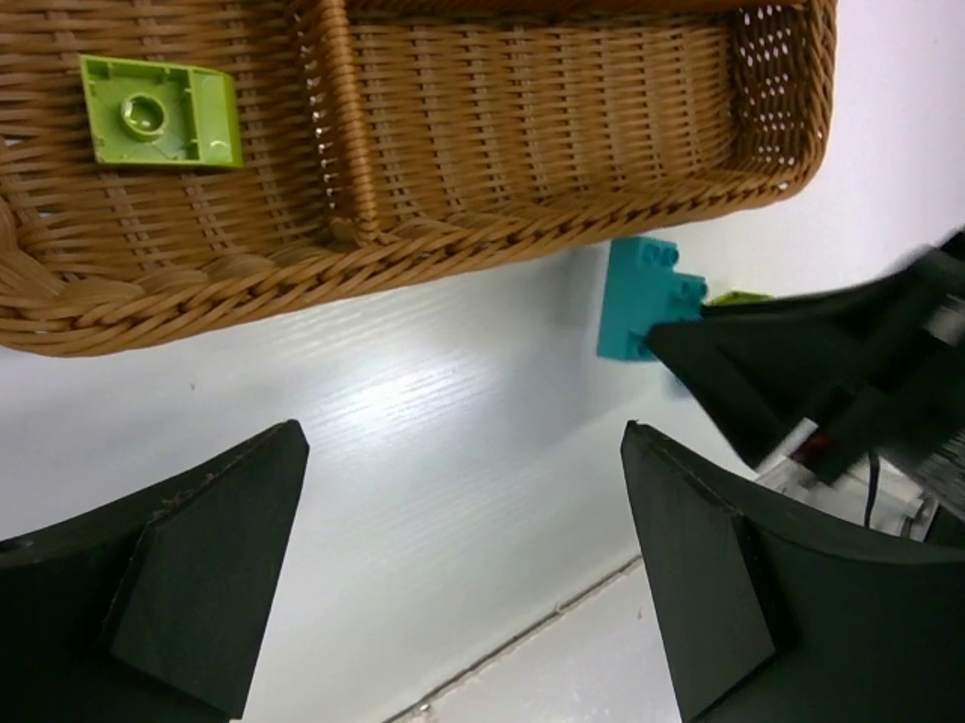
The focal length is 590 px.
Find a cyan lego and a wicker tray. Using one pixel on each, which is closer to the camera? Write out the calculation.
Cyan lego: pixel (644, 294), depth ~ 29.3 cm
Wicker tray: pixel (419, 149), depth ~ 26.5 cm
Depths: 26.5 < 29.3
Answer: wicker tray
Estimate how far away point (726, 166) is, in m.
0.36
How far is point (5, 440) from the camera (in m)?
0.21
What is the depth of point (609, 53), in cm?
30.7
